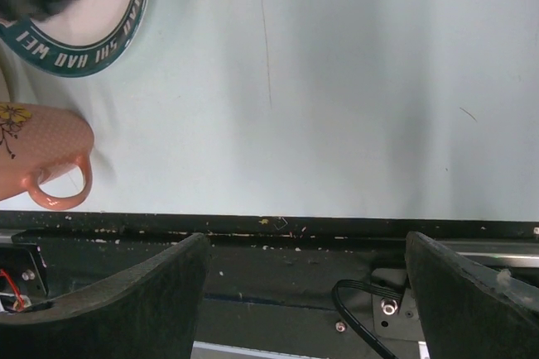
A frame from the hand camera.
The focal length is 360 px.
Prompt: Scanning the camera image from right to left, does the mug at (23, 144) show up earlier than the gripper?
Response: No

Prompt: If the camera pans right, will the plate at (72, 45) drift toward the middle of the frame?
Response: No

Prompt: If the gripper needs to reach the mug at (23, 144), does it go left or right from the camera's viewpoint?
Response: Left

